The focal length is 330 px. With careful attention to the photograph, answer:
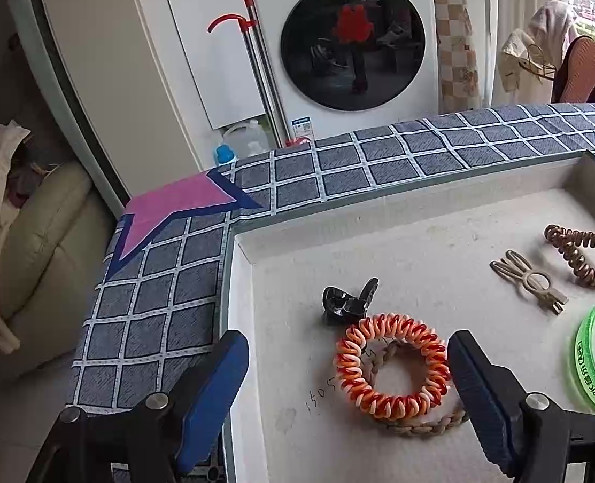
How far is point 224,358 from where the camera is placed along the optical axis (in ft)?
0.31

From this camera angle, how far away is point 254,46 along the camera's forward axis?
30.23 inches

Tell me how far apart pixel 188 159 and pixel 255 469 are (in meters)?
0.88

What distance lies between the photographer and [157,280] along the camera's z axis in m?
0.26

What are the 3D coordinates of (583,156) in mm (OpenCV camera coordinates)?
(228, -73, 186)

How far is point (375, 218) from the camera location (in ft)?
0.71

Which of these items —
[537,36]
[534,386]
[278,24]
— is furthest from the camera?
[278,24]

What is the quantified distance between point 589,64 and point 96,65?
1.22m

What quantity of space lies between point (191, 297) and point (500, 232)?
22.4cm

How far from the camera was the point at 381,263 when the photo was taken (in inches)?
7.99

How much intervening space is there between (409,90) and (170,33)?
845mm

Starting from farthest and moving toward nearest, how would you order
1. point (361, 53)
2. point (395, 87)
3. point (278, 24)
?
point (395, 87) > point (361, 53) > point (278, 24)

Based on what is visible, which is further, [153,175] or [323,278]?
[153,175]

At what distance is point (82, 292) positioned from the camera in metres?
0.75

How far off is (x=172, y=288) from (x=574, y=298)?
28.1 centimetres

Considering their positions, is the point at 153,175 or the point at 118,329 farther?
the point at 153,175

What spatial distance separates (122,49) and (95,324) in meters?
0.73

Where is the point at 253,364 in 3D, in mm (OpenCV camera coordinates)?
(-26, 68, 176)

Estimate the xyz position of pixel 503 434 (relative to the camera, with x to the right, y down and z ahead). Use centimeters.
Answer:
(4.8, 4.7, 5.8)

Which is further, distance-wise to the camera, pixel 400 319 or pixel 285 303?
pixel 285 303

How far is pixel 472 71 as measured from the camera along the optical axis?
3.450 feet

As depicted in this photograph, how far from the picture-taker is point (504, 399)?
0.218ft

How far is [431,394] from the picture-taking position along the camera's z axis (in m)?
0.13
